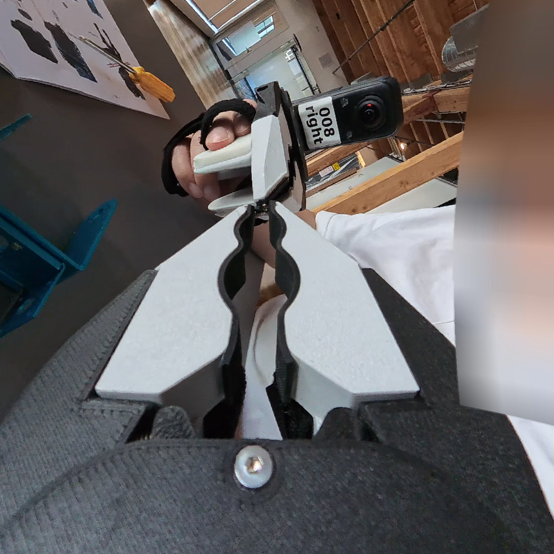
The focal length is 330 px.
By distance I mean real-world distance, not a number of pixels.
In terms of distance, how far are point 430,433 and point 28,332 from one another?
14.0cm

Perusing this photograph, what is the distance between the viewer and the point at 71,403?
65mm

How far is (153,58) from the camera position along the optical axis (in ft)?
1.324

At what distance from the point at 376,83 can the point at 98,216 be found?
0.211 metres

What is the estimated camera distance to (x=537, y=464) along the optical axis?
212mm

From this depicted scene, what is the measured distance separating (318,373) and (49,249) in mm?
113

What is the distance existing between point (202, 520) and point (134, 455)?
0.014 metres

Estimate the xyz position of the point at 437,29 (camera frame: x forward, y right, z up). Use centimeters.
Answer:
(378.3, 198.1, 306.8)

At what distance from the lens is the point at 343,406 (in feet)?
0.223

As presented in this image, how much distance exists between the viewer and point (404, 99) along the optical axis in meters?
4.745

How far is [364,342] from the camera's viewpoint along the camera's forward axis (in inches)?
3.03

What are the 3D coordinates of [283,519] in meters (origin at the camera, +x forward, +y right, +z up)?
(0.050, 0.001, -0.032)

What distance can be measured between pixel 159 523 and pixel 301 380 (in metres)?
0.035

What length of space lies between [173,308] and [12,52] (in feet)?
0.675

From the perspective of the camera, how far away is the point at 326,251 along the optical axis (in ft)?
0.339

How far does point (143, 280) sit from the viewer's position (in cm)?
9.1

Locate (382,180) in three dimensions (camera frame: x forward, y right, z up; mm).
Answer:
(2377, 777, 727)

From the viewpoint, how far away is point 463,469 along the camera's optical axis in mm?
59
